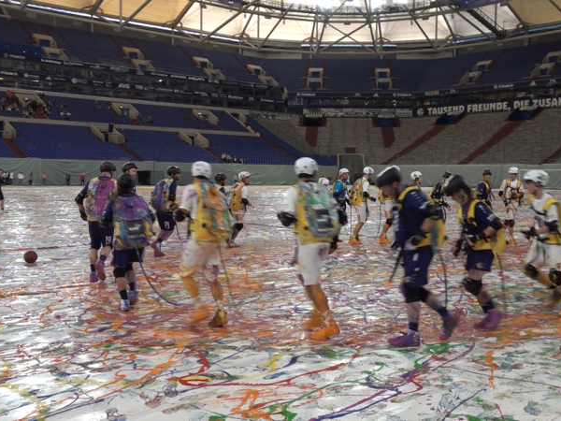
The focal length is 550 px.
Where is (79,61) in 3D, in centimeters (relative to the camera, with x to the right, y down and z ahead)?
(-2209, -1650, 6214)

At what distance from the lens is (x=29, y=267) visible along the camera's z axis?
449 inches

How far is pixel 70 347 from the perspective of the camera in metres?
6.22

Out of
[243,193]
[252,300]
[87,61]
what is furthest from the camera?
[87,61]

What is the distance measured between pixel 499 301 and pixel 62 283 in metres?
7.35

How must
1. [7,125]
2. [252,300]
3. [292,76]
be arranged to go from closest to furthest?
[252,300] < [7,125] < [292,76]

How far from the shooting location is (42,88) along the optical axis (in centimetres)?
6033

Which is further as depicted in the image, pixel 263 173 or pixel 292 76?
pixel 292 76

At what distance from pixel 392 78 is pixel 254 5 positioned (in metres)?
22.5

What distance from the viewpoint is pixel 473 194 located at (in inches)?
268

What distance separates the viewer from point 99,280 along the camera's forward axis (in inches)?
388

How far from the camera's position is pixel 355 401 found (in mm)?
4596

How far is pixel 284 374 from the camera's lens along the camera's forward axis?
5.28 meters

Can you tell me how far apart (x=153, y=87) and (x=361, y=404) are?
6539cm

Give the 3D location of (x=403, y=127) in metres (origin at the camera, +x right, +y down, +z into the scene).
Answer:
(15.98, -10.75, 70.07)

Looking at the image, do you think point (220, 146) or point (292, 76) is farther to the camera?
point (292, 76)

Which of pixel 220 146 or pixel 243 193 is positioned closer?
pixel 243 193

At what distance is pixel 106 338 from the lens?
21.6ft

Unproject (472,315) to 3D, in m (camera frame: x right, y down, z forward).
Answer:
(2.66, 1.45, 7.39)

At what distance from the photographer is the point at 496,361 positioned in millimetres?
5458

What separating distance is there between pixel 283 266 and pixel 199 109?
58241mm

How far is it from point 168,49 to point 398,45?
100 ft

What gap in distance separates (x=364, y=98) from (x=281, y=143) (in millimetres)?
14212
